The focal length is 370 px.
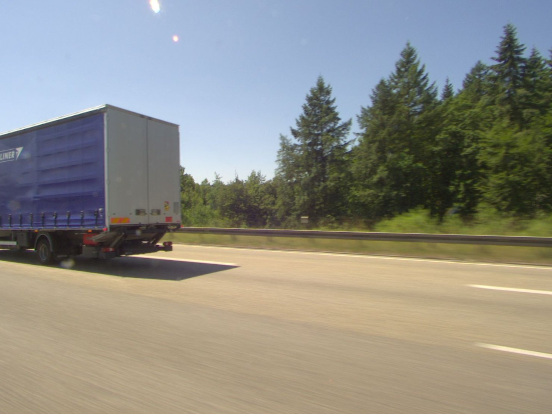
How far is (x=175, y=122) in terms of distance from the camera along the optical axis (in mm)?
9377

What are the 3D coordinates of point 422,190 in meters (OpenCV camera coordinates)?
(20.06, -2.17, 52.09)

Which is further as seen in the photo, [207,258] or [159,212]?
[207,258]

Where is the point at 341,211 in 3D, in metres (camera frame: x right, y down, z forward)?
(8.98, 0.67, 51.32)

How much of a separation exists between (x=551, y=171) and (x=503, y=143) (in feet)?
37.8

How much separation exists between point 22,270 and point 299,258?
25.5 feet

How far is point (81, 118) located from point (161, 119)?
2.24m

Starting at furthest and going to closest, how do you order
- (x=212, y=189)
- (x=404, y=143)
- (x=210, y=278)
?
(x=212, y=189), (x=404, y=143), (x=210, y=278)

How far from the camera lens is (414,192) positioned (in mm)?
47613

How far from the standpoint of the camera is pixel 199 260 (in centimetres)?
1118

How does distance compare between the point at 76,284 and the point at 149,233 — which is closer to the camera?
the point at 76,284

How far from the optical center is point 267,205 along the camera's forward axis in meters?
66.8

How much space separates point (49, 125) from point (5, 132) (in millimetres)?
2576

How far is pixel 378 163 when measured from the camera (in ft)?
156

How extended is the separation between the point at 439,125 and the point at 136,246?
5089 cm

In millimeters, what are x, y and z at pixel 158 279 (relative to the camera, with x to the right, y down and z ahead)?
(-2596, 1543, 7940)

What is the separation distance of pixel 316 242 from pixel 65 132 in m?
9.74

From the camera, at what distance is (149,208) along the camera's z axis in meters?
8.47

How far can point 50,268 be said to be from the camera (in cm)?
922

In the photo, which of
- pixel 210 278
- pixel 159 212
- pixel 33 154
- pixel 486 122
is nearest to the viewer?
pixel 210 278

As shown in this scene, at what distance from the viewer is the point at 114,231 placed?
28.4 feet

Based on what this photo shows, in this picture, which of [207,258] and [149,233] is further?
[207,258]

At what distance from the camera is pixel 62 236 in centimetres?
1007
